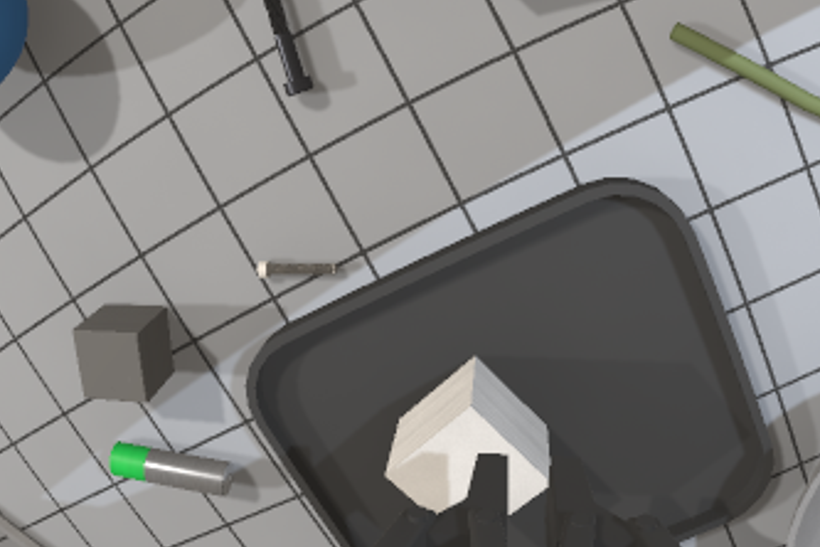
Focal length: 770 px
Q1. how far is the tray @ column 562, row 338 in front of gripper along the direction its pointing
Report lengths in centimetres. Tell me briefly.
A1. Approximately 8.0 centimetres.

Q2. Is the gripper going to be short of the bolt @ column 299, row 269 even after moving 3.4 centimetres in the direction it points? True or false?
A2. True

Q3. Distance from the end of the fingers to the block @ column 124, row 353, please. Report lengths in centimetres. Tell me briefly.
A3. Distance is 15.0 centimetres.

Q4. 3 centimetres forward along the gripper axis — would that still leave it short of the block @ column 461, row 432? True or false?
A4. True

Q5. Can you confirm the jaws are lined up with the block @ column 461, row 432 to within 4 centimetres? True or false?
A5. True

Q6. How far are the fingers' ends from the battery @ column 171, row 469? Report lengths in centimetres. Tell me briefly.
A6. 15.9 centimetres, roughly.

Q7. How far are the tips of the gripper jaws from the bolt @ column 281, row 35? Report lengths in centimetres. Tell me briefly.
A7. The bolt @ column 281, row 35 is 15.7 centimetres away.

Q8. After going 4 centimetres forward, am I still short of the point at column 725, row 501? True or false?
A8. True

